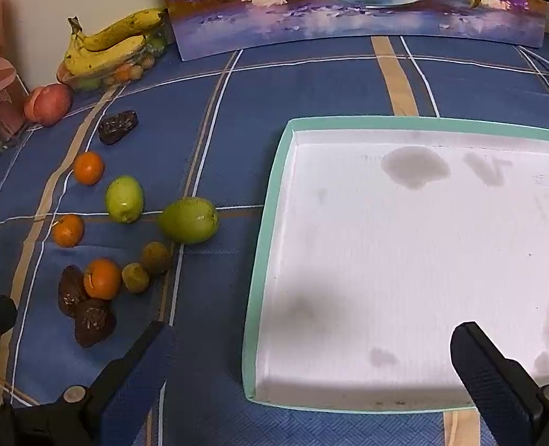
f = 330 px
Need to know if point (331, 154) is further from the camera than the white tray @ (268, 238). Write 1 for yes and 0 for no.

1

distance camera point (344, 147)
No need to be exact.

Its depth is about 28 cm.

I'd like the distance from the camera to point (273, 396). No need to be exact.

19 cm.

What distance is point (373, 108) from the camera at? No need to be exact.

I'd estimate 30 cm.

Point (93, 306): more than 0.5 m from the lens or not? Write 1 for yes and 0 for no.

0

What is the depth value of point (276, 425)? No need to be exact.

Approximately 18 cm.

